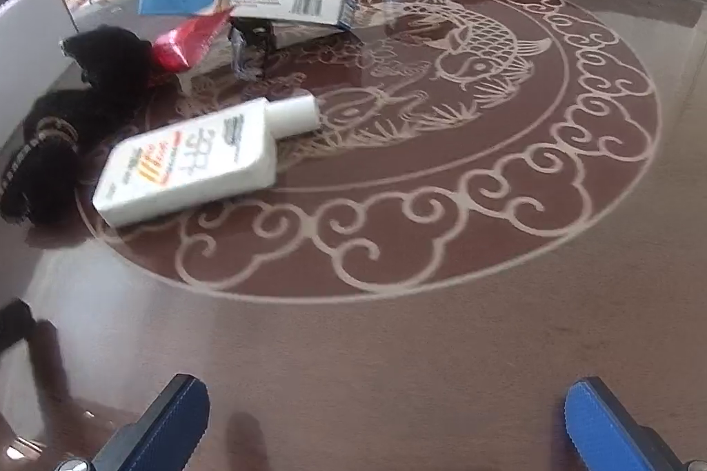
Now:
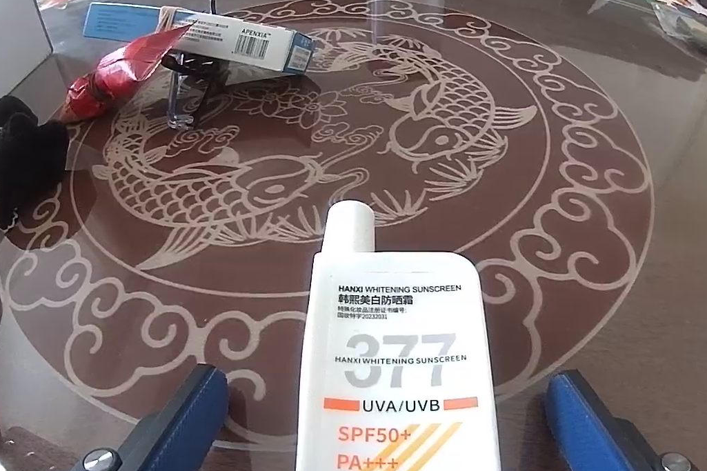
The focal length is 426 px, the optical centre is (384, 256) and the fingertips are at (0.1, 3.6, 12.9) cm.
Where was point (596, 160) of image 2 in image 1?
[607, 73]
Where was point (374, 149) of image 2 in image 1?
[427, 77]
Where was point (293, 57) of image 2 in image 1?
[344, 13]
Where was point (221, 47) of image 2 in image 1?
[278, 9]
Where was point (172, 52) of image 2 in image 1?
[232, 18]
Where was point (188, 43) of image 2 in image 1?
[247, 9]
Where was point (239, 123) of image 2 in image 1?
[303, 71]
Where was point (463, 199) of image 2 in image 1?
[507, 105]
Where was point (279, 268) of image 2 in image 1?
[370, 164]
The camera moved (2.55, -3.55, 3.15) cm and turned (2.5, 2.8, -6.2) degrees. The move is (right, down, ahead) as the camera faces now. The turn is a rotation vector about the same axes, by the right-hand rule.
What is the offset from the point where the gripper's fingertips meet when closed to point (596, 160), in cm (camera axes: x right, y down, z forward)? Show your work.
Same point in image 1: (607, 73)
Lens distortion: too large to triangulate
Depth ≈ 18.2 cm
Right of the camera ≈ 10.2 cm
Down from the camera ≈ -4.6 cm
From the fingertips = (right, down, depth) - fingertips = (10.2, -4.6, 18.2) - (0.1, 3.6, 12.9) = (10.1, -8.2, 5.3) cm
If I closed now, would that point be between the fingertips? no
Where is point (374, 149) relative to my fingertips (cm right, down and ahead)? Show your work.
Same point in image 1: (427, 77)
Lens distortion: too large to triangulate
Depth ≈ 18.2 cm
Right of the camera = (x - centre x) · depth / focal length = (374 - 384) · 18.2 / 426 = -0.4 cm
Down from the camera = (y - centre y) · depth / focal length = (149 - 256) · 18.2 / 426 = -4.6 cm
From the fingertips = (right, down, depth) - fingertips = (-0.4, -4.6, 18.2) - (0.1, 3.6, 12.9) = (-0.5, -8.2, 5.3) cm
If I closed now, would that point be between the fingertips? no
